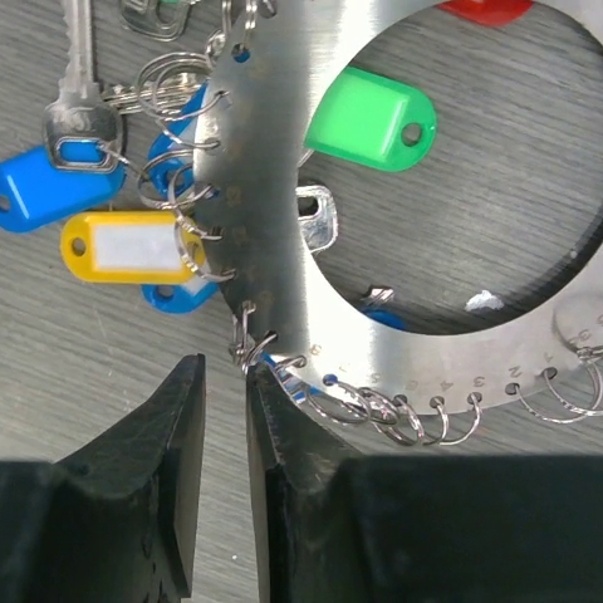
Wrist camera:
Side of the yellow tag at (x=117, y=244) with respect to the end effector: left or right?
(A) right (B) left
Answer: B
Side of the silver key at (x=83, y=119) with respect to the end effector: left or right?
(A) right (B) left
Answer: B
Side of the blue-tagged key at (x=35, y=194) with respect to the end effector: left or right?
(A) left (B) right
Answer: A
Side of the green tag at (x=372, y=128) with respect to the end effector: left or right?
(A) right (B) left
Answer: A
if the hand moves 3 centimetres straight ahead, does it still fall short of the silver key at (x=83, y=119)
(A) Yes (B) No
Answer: A
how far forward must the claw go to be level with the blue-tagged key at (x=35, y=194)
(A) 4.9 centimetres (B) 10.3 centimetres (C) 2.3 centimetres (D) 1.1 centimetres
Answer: A
